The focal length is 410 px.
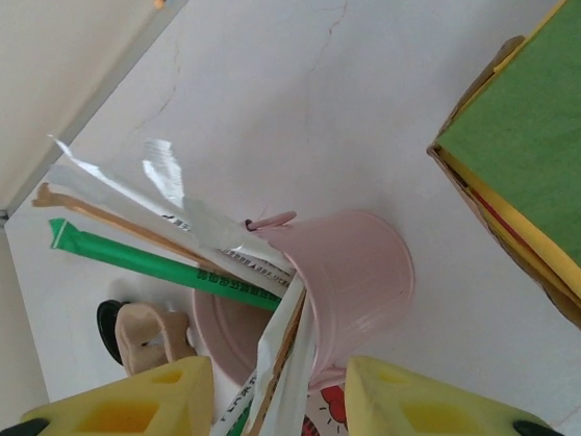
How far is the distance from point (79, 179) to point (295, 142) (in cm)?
19.5

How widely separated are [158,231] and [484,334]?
204 millimetres

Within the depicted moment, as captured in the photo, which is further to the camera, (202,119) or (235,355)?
(202,119)

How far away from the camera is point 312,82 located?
0.313 metres

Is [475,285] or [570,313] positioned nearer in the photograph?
[570,313]

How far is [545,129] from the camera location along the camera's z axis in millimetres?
182

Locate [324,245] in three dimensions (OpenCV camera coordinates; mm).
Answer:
(18, 15, 222)

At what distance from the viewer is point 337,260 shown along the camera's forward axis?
8.65 inches

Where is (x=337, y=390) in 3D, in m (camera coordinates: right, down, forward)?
(0.037, 0.134, 0.313)

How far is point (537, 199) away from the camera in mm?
189

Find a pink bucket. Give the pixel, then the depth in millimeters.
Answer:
[350,282], 220 millimeters

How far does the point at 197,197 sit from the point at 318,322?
0.843 ft

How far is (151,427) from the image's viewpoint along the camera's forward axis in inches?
2.40

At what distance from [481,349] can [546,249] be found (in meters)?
0.094

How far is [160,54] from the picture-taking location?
425 millimetres

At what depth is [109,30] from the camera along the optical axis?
45.0cm

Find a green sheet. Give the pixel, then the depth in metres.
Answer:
[536,157], 0.186 metres

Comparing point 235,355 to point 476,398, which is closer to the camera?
point 476,398

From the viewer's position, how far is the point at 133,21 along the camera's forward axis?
44.8 cm
